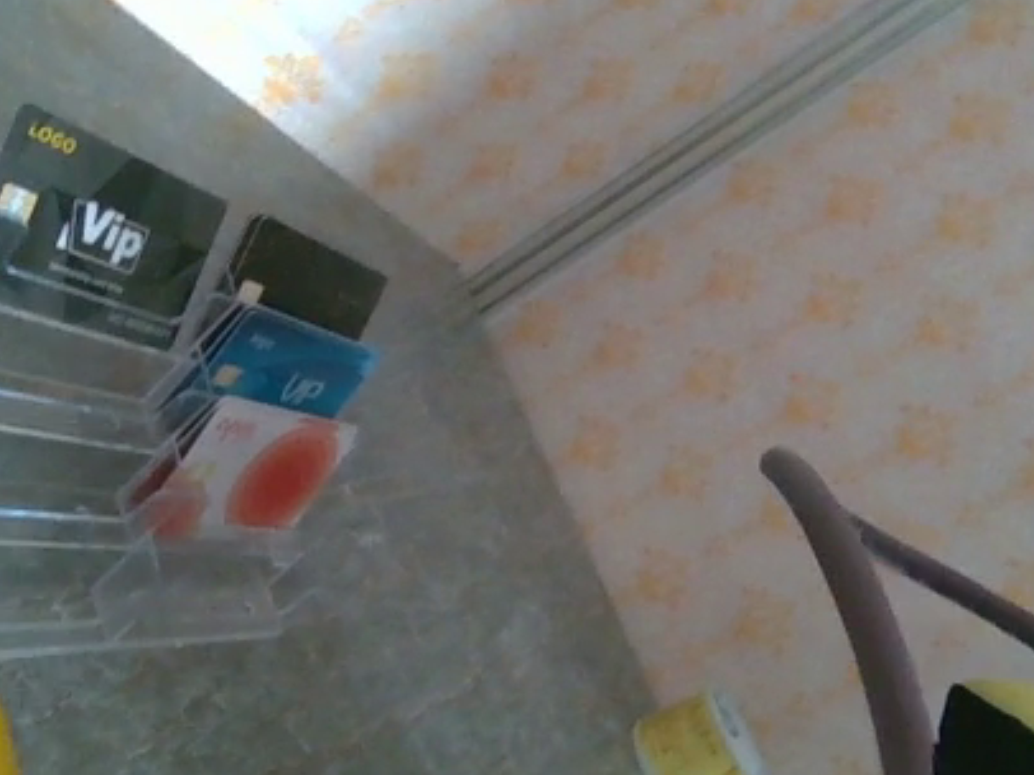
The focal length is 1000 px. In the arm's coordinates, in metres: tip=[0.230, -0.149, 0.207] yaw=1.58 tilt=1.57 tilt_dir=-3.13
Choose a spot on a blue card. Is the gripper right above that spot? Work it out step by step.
Blue card: pixel (278, 368)
Spot straight below the gripper: below the picture
Offset right in the picture ~ 0.027 m
Offset up in the picture ~ 0.263 m
Picture right, in the arm's axes = (cos(yaw), sin(yaw)) = (cos(1.58), sin(1.58)) = (-0.009, 1.000)
Picture up, in the arm's axes = (-sin(yaw), cos(yaw)) = (-1.000, -0.009)
Move = offset right * picture right + offset up * picture up = 0.027 * (-0.009, 1.000) + 0.263 * (-1.000, -0.009) = (-0.263, 0.025) m
Target = tip + move = (0.230, -0.149) + (-0.263, 0.025) = (-0.033, -0.124) m
Distance to move = sqrt((-0.263)**2 + 0.025**2) = 0.264 m
Lined up (within 0.02 m)? 0.264 >= 0.02, so no
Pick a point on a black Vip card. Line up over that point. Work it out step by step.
Black Vip card: pixel (113, 235)
Spot straight below the gripper: below the picture
Offset right in the picture ~ -0.047 m
Offset up in the picture ~ 0.217 m
Picture right, in the arm's axes = (cos(yaw), sin(yaw)) = (cos(1.58), sin(1.58)) = (-0.009, 1.000)
Picture up, in the arm's axes = (-sin(yaw), cos(yaw)) = (-1.000, -0.009)
Move = offset right * picture right + offset up * picture up = -0.047 * (-0.009, 1.000) + 0.217 * (-1.000, -0.009) = (-0.217, -0.049) m
Target = tip + move = (0.230, -0.149) + (-0.217, -0.049) = (0.013, -0.198) m
Distance to move = sqrt((-0.217)**2 + (-0.049)**2) = 0.222 m
Lined up to begin with (within 0.02 m)? 0.222 >= 0.02, so no
